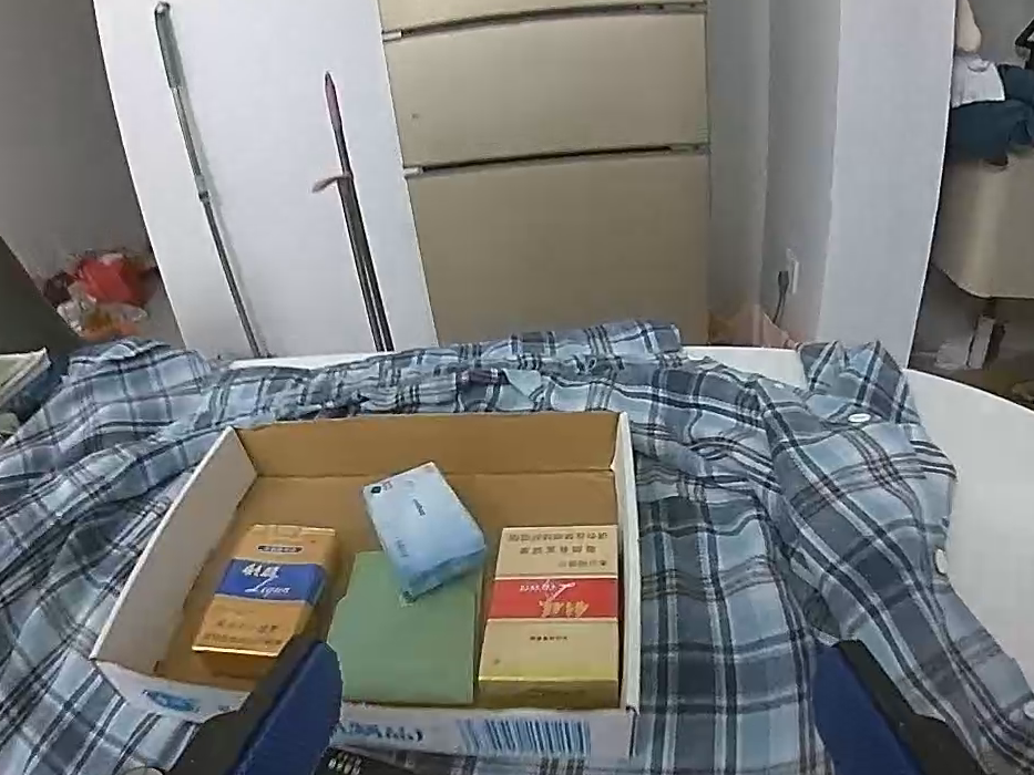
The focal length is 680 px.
Query: Distance of the cardboard box at column 520, row 468 from the lens in millimetres? Tell me briefly.
Result: Depth: 392 millimetres.
Query: Would the light blue tissue pack at column 428, row 534 make it through a 60 millimetres-wide passage? Reply YES or NO.
Result: YES.
